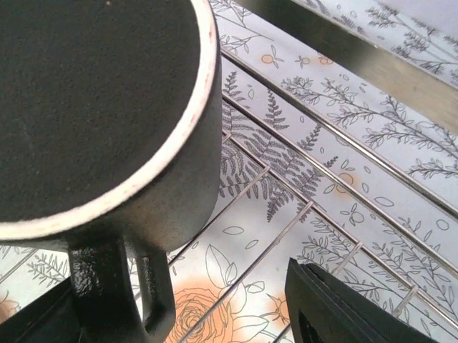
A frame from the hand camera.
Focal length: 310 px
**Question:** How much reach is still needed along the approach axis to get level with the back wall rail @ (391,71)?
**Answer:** About 0.9 inches

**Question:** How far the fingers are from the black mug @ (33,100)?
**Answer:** About 2.7 inches

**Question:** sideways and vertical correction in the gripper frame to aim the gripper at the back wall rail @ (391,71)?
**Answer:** 2.2 inches right and 2.4 inches up

